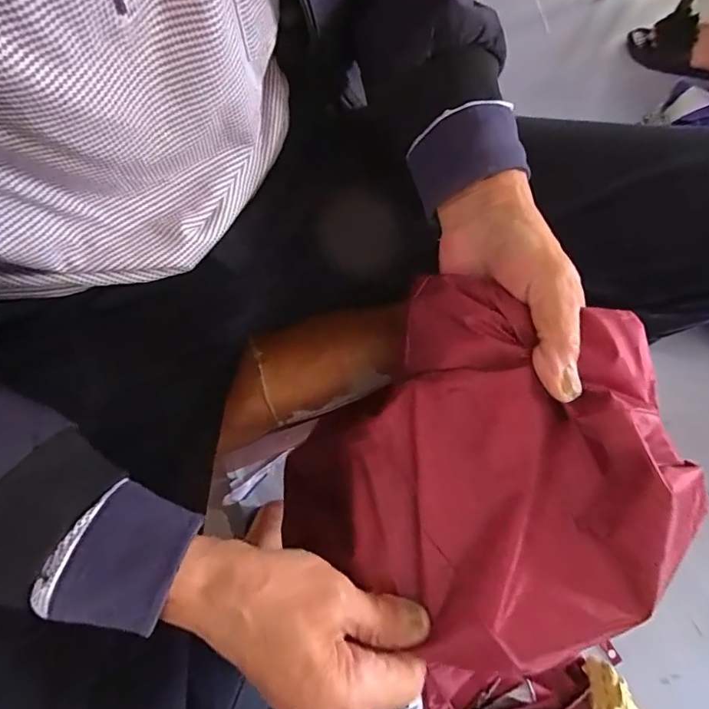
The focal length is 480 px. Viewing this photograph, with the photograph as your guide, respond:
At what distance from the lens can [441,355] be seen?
290 mm

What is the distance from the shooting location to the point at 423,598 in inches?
10.91

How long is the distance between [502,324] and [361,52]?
0.259 meters

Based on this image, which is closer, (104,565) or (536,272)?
(104,565)

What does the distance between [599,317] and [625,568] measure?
13.5 centimetres

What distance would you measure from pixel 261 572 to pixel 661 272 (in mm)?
373

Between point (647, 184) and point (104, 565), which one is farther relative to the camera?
point (647, 184)

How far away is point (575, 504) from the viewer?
0.276 metres

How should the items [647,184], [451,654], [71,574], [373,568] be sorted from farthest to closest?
[647,184] → [373,568] → [451,654] → [71,574]

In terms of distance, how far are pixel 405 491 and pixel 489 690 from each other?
49.1 cm

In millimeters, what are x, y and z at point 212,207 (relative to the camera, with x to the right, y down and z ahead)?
(-91, -95, 307)

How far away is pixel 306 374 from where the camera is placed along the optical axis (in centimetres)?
47.3

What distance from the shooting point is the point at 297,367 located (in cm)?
47.3

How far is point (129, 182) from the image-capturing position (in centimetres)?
27.4

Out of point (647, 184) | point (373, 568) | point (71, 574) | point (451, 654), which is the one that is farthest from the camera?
point (647, 184)

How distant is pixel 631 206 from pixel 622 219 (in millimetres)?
13

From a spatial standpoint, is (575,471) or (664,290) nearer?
(575,471)

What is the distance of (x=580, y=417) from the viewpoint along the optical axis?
0.863 ft

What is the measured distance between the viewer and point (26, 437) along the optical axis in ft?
0.833

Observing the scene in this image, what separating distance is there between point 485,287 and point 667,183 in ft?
0.695

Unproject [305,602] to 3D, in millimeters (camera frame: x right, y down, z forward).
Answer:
(-24, 122, 245)

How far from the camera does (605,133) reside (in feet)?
1.298

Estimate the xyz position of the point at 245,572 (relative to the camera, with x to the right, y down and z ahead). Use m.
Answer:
(-0.055, 0.109, 0.249)
